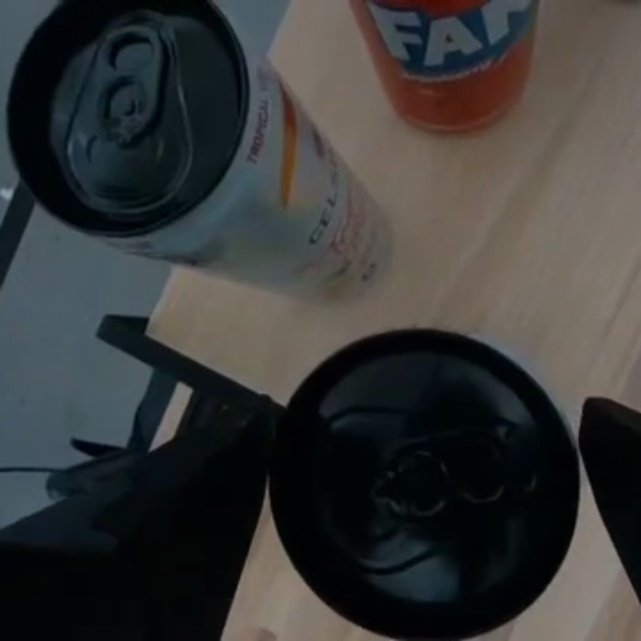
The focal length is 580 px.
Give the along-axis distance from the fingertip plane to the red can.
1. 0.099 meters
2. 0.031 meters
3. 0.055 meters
1
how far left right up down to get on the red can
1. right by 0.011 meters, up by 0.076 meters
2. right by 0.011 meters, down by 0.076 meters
1
